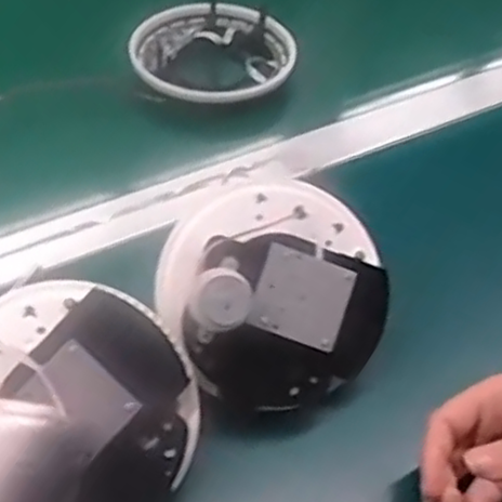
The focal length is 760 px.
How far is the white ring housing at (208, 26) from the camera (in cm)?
63.6
